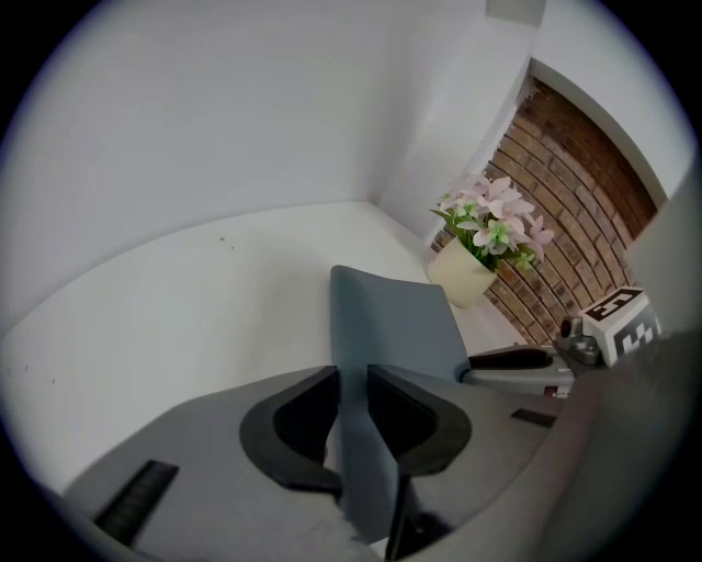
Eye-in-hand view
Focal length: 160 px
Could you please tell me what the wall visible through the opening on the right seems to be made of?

Brick

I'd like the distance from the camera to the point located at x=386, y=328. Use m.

0.150 metres

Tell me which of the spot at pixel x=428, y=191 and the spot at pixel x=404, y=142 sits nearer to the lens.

the spot at pixel x=404, y=142

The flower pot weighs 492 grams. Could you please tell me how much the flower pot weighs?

492 grams

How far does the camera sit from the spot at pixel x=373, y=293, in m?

0.168 metres

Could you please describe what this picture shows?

A wrist or hand-held gripper camera looks past its dark-tipped jaws at a flat blue-grey object on a white surface, with a pot of pink flowers and a device bearing a black-and-white marker cube nearby.

